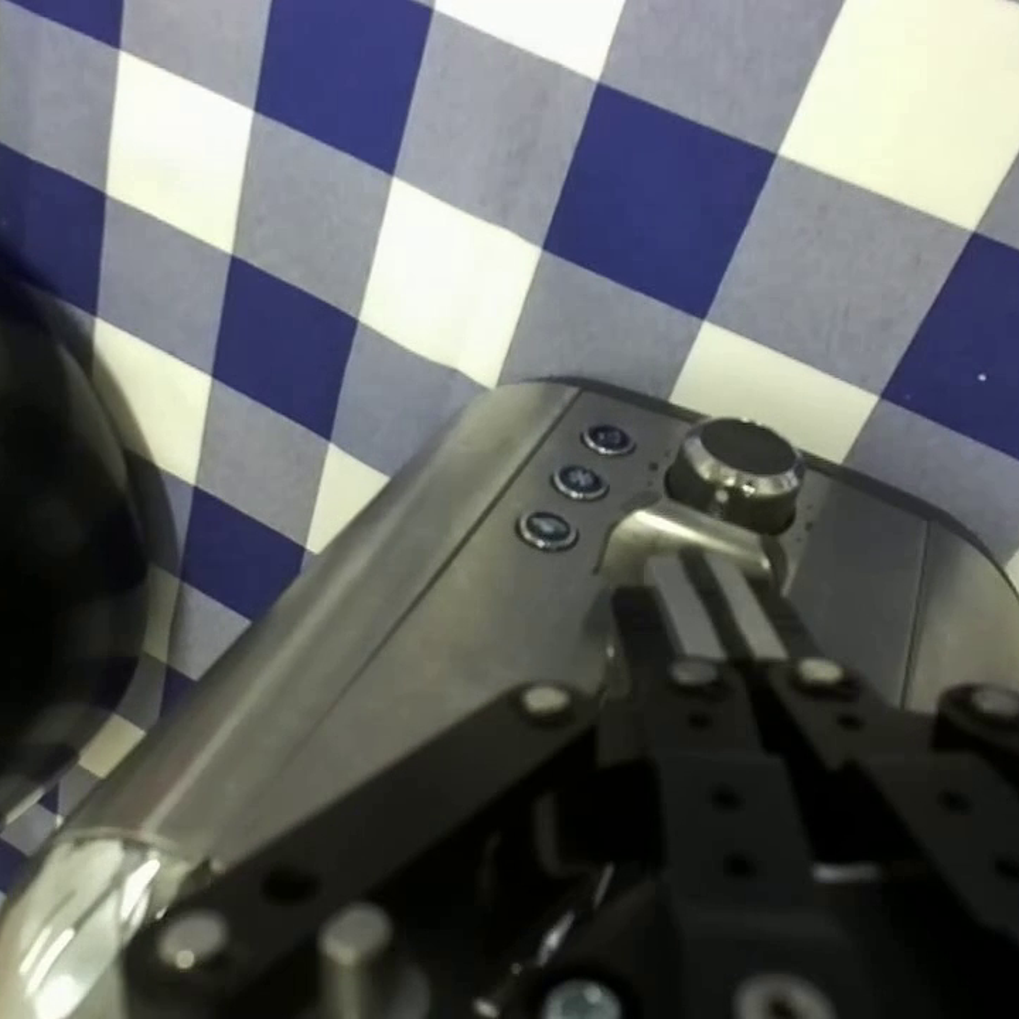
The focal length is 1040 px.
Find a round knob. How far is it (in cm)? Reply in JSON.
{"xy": [739, 464], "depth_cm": 20.3}
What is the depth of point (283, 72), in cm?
26.9
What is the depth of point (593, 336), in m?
0.264
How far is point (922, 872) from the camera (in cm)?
9.5
